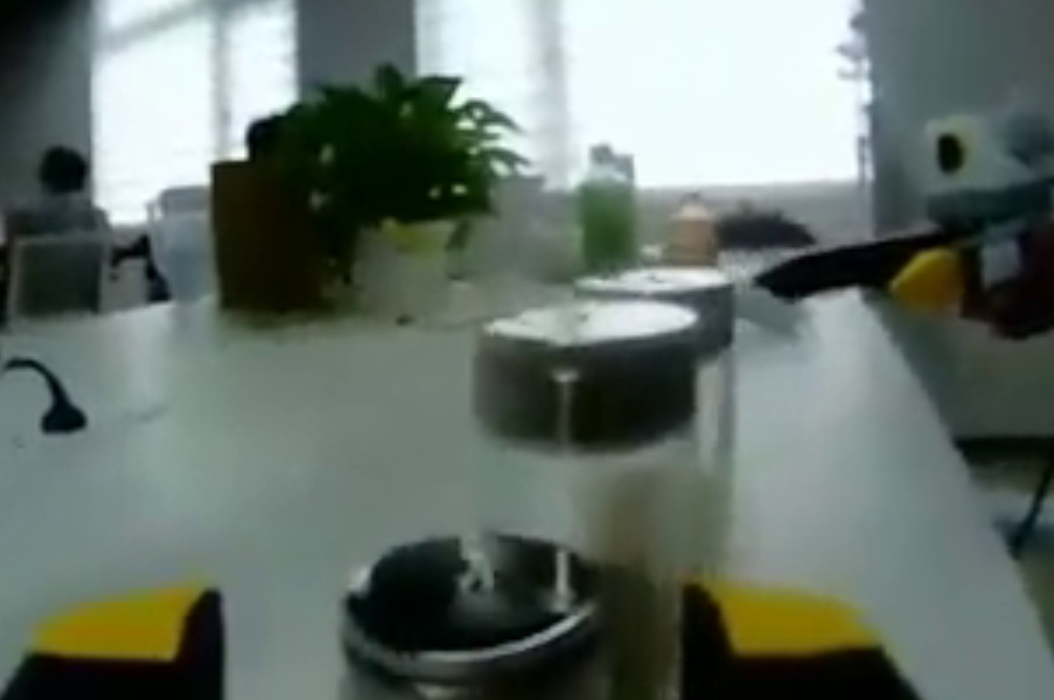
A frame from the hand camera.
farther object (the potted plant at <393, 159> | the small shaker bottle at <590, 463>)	The potted plant
